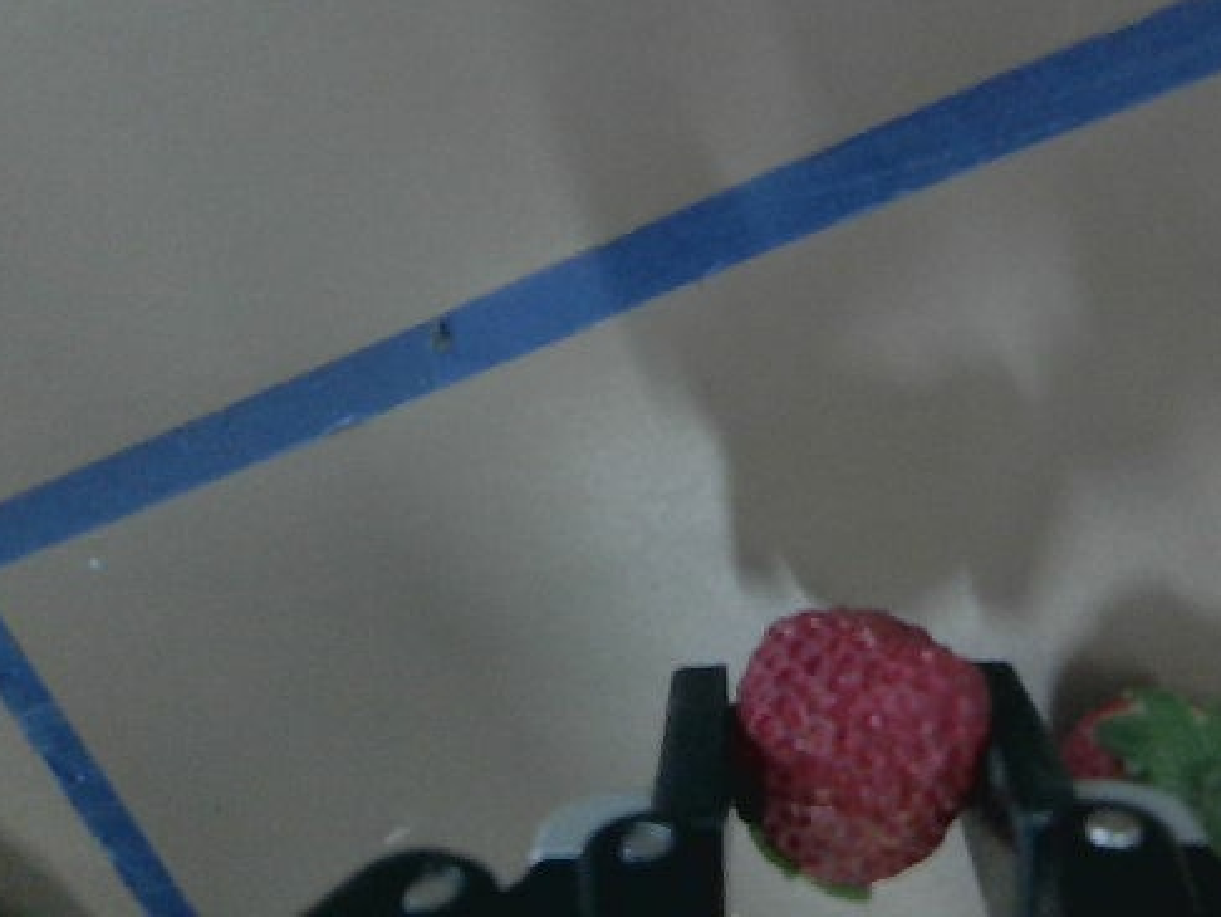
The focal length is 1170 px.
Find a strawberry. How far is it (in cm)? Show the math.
Pixel: (865, 722)
Edges: (791, 863), (909, 627)
Size in pixels = √((909 - 791)² + (863 - 627)²) = 264 px
True size ≈ 3.1 cm
Distance from the camera = focal length · true size / size in pixels = 1170 · 3.1 / 264 = 13.7 cm
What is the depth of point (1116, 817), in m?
0.113
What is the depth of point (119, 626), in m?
0.191
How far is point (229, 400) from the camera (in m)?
0.175
